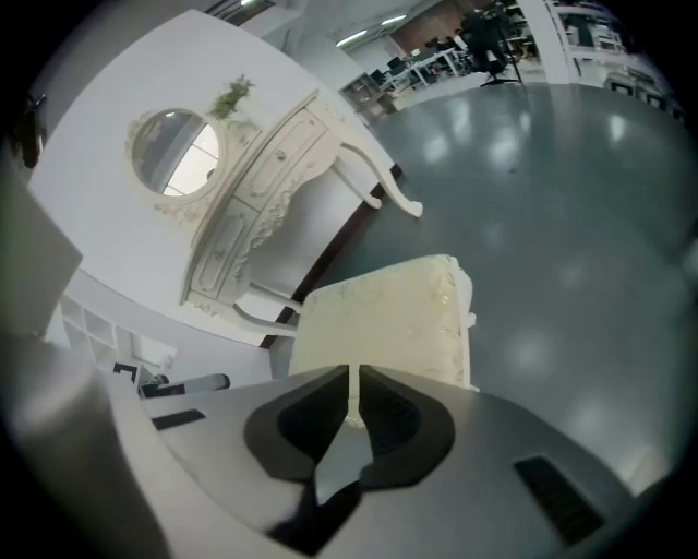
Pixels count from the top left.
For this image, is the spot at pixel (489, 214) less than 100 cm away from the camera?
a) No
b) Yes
b
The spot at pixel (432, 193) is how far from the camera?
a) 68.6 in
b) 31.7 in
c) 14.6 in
b
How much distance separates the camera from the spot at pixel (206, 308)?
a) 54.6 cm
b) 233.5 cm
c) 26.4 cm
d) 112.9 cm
a
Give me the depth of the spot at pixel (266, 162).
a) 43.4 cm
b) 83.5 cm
a
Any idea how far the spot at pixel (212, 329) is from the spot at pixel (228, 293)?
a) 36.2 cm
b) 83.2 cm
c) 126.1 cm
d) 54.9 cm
b
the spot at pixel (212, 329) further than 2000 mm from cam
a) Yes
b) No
b
